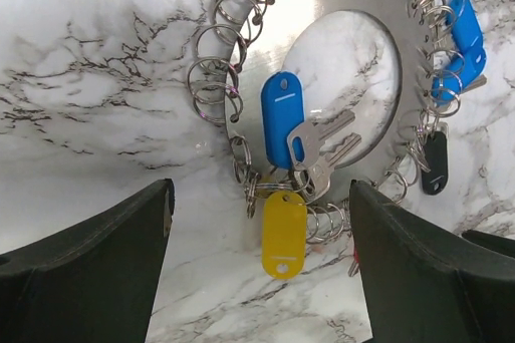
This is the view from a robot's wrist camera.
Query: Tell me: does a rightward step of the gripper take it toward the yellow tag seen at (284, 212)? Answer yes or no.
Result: Yes.
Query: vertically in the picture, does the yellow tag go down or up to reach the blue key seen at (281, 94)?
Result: Up.
